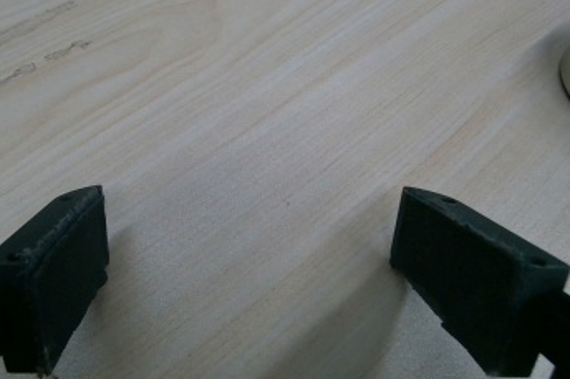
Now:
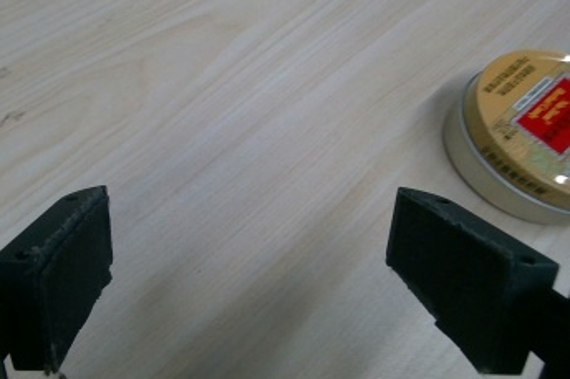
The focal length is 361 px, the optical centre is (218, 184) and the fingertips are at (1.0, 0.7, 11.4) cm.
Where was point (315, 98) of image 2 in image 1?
[407, 38]
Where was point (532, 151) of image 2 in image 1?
out of view
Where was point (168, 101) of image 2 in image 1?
[244, 36]
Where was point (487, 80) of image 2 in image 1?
out of view
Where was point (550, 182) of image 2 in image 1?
out of view
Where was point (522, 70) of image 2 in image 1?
out of view
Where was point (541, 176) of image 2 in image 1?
out of view
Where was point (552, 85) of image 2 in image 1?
out of view
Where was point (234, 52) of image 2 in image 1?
out of view
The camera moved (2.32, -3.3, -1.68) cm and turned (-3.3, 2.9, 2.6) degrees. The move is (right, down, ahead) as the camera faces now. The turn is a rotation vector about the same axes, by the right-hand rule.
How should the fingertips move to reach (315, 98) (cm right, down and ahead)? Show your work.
In image 1: (407, 38)
Lens distortion: small
Without the rotation = (407, 38) rotated by (3.3, -2.9, -2.6) degrees = (382, 9)
Disparity in y = 9 − 98 = -89 px
Pixels from centre = 9 − 184 = -175 px
Depth = (focal length × move down − pixels from centre × move ahead) / disparity = (361 × (-3.3) − (-175) × (-1.68)) / (-89) = (-1191.3 − 294) / (-89) = -1485.3 / (-89) = 16.7 cm
Right of the camera = (x − centre x) × depth / focal length = (315 − 218) × 16.7 / 361 = 4.5 cm
Down from the camera = (y − centre y) × depth / focal length = (98 − 184) × 16.7 / 361 = -4.0 cm
Offset = (right, down, depth) − fingertips = (4.5, -4.0, 16.7) − (1.0, 0.7, 11.4) = (3.5, -4.7, 5.3) cm
Is that point where the fingertips would close? no
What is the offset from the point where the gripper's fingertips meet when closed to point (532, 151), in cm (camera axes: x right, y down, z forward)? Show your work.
In image 1: out of view, so can't triangulate
Estimated depth ≈ 12.8 cm
Right of the camera ≈ 11.3 cm
Down from the camera ≈ -1.2 cm
Offset = (right, down, depth) − fingertips = (11.3, -1.2, 12.8) − (1.0, 0.7, 11.4) = (10.3, -1.9, 1.4) cm
Is that point where the fingertips would close? no
